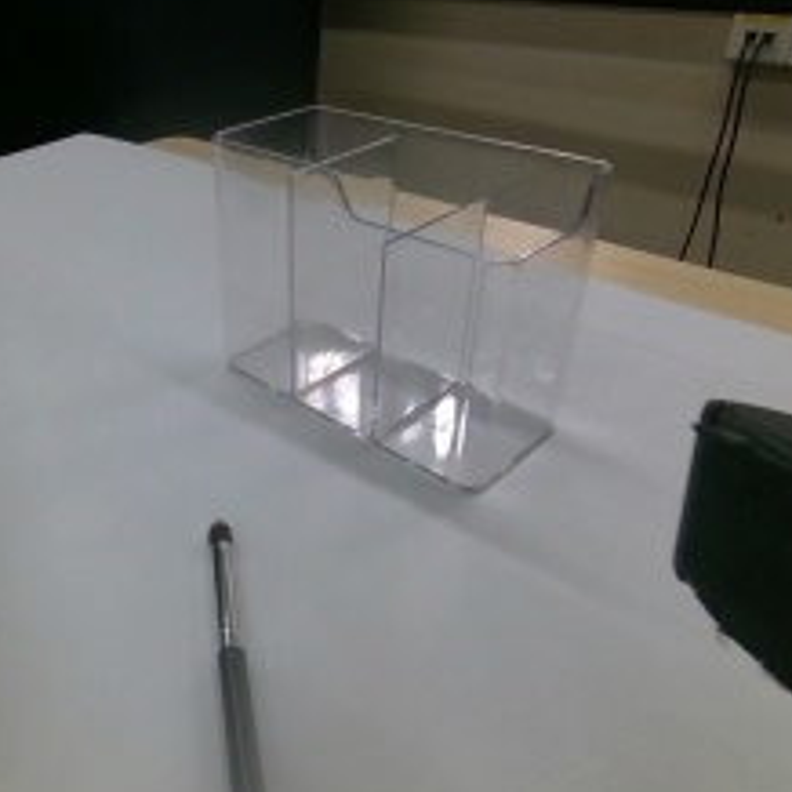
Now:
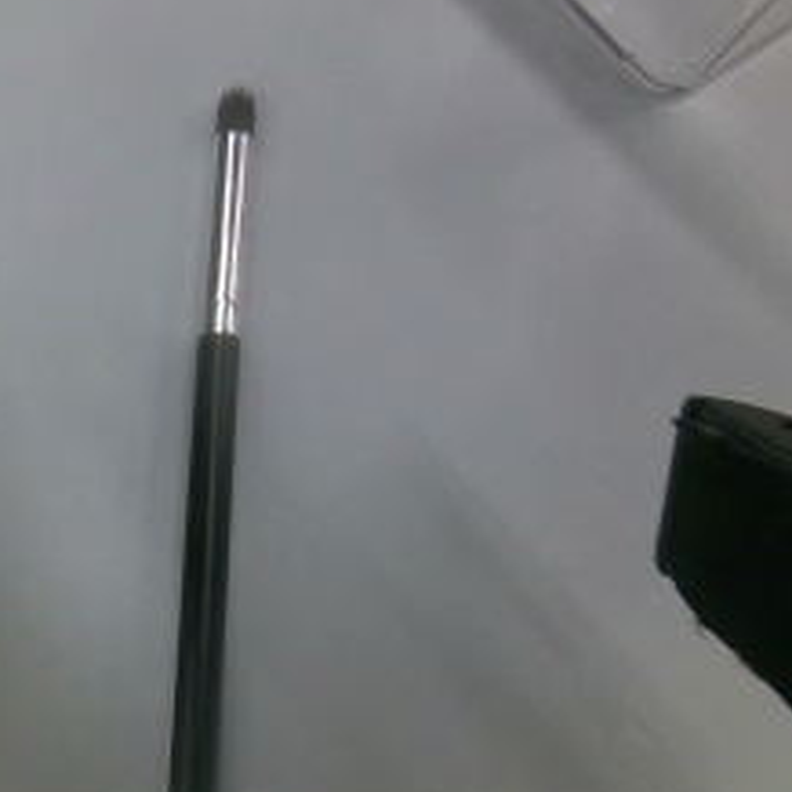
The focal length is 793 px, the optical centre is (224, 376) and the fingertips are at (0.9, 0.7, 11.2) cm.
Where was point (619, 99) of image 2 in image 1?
[446, 499]
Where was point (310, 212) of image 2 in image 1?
[276, 579]
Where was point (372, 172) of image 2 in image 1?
[310, 554]
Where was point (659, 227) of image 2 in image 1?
[493, 557]
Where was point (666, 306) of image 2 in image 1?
[513, 598]
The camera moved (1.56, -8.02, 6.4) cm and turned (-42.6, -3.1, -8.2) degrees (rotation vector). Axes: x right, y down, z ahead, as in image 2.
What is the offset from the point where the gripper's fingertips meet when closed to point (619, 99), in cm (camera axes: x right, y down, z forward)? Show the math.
Match in image 1: (446, 499)
Lens distortion: small
Corrected for the turn = (446, 499) rotated by (42.6, 3.1, 8.2) degrees = (563, -111)
Shift in y = -111 - 99 = -210 px
Pixels from centre = -111 - 376 = -487 px
Depth = (focal length · move down - pixels from centre · move ahead) / shift = (793 · (-8.02) - (-487) · 6.4) / (-210) = (-6359.86 - (-3116.8)) / (-210) = -3243.06 / (-210) = 15.4 cm
Right of the camera = (x - centre x) · depth / focal length = (619 - 224) · 15.4 / 793 = 7.7 cm
Down from the camera = (y - centre y) · depth / focal length = (99 - 376) · 15.4 / 793 = -5.4 cm
Offset = (right, down, depth) - fingertips = (7.7, -5.4, 15.4) - (0.9, 0.7, 11.2) = (6.8, -6.1, 4.2) cm
Would the fingertips close on that exact spot? no
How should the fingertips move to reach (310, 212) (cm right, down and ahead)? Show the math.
Match in image 1: (276, 579)
Lens distortion: small
Corrected for the turn = (276, 579) rotated by (42.6, 3.1, 8.2) degrees = (343, -38)
Shift in y = -38 - 212 = -250 px
Pixels from centre = -38 - 376 = -414 px
Depth = (focal length · move down - pixels from centre · move ahead) / shift = (793 · (-8.02) - (-414) · 6.4) / (-250) = (-6359.86 - (-2649.6)) / (-250) = -3710.26 / (-250) = 14.8 cm
Right of the camera = (x - centre x) · depth / focal length = (310 - 224) · 14.8 / 793 = 1.6 cm
Down from the camera = (y - centre y) · depth / focal length = (212 - 376) · 14.8 / 793 = -3.1 cm
Offset = (right, down, depth) - fingertips = (1.6, -3.1, 14.8) - (0.9, 0.7, 11.2) = (0.7, -3.8, 3.6) cm
Would the fingertips close on that exact spot? no
